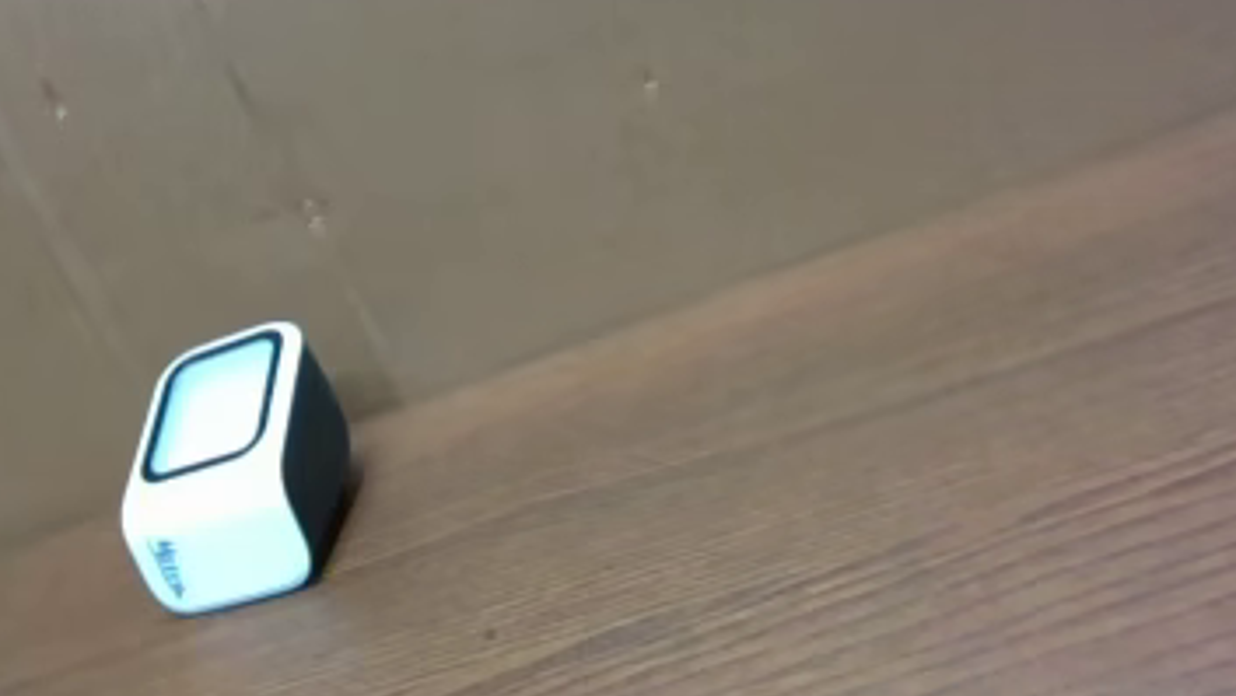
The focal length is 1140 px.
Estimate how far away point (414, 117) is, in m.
0.593
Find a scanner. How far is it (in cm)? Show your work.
Location: (232, 466)
Edge pixels: (125, 509), (347, 435)
Apparent size = √((347 - 125)² + (509 - 435)²) = 234 px
Physical size ≈ 11.5 cm
Depth = focal length × physical size / apparent size = 1140 × 11.5 / 234 = 56.0 cm
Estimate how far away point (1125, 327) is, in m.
0.434
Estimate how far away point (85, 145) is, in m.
0.620
